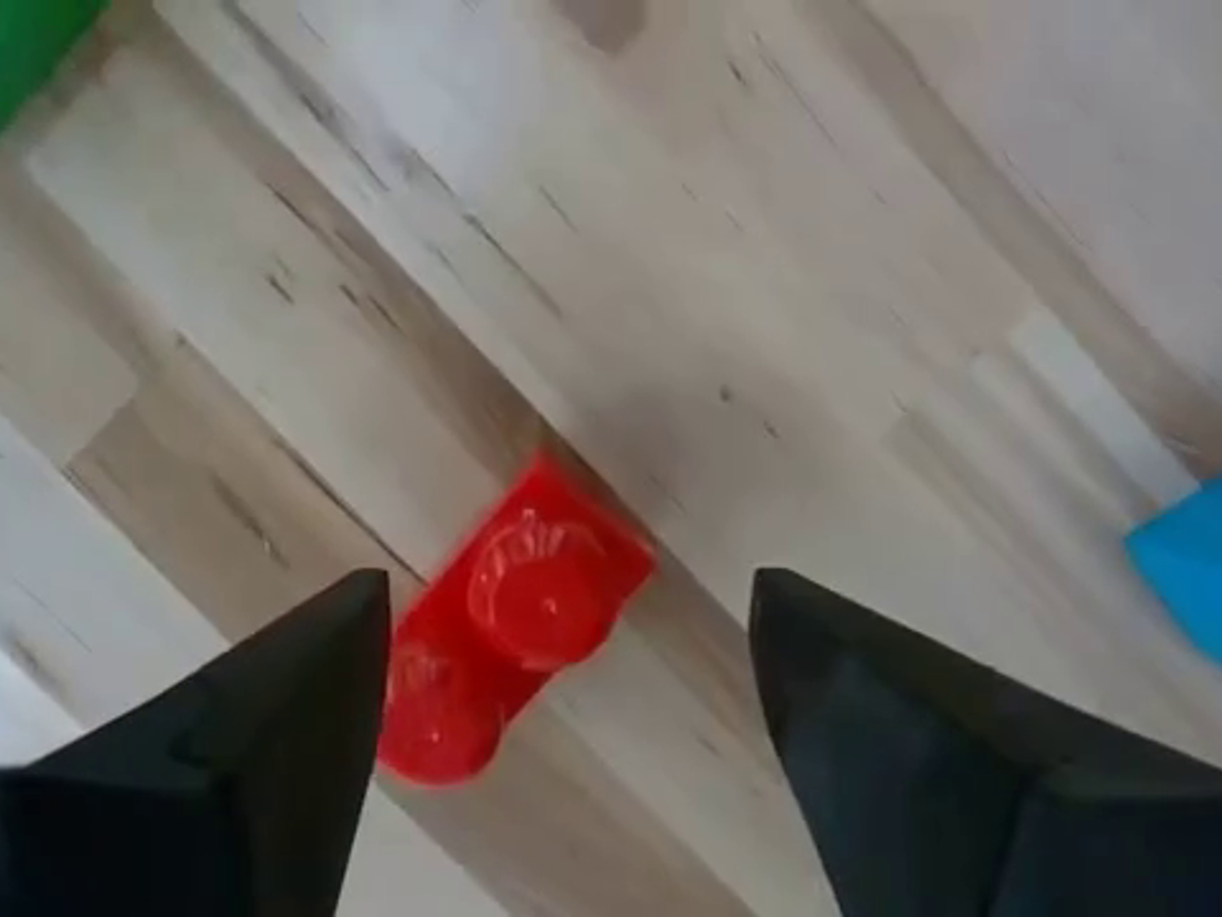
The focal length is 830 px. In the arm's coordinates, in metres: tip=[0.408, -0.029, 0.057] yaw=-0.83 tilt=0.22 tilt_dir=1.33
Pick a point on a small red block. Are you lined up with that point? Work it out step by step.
Small red block: at (505, 620)
Spot straight below the gripper: (588, 544)
Gap right in the picture ≈ -0.014 m
Gap up in the picture ≈ -0.012 m
Picture right, in the arm's axes = (cos(yaw), sin(yaw)) = (cos(-0.83), sin(-0.83)) = (0.675, -0.738)
Picture up, in the arm's axes = (-sin(yaw), cos(yaw)) = (0.738, 0.675)
Move = gap right × picture right + gap up × picture up = -0.014 × (0.675, -0.738) + (-0.012) × (0.738, 0.675) = (-0.018, 0.002) m
Goal = tip + move = (0.408, -0.029) + (-0.018, 0.002) = (0.390, -0.027) m
Distance to move = √((-0.018)² + 0.002²) = 0.018 m
Lined up (within 0.02 m)? 0.018 < 0.02, so yes
